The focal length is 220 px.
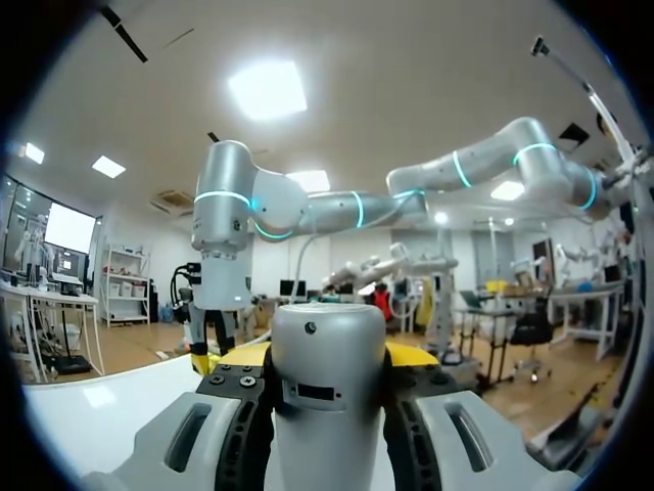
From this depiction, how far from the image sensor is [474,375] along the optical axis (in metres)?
1.375

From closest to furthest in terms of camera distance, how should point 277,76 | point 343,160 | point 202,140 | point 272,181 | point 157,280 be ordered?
point 272,181 → point 277,76 → point 202,140 → point 343,160 → point 157,280

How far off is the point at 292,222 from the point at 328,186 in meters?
3.238

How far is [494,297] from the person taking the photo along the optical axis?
3.492 metres

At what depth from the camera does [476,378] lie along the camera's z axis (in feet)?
4.800

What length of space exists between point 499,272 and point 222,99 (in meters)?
5.407

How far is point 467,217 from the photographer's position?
427.2 cm

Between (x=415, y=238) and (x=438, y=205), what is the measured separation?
1.242m

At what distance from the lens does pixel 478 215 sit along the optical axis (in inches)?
161.43

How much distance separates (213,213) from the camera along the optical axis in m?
0.283

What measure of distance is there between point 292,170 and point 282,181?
9.203 ft

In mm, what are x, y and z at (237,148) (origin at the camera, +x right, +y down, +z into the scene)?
(-160, -177, 313)

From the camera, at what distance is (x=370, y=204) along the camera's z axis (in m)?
0.504

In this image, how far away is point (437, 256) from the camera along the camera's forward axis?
5.867 feet

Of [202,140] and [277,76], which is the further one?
[202,140]

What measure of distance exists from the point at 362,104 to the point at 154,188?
12.101ft

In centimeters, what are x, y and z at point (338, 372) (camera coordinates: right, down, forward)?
(0.2, 4.3, 6.9)

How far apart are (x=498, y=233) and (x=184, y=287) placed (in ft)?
24.075

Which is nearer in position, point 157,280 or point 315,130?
point 315,130

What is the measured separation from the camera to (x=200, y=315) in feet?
0.955

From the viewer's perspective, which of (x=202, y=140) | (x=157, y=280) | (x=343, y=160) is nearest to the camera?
(x=202, y=140)

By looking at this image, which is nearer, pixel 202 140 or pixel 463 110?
pixel 463 110

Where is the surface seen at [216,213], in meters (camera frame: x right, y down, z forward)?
(-0.171, -0.058, 0.284)
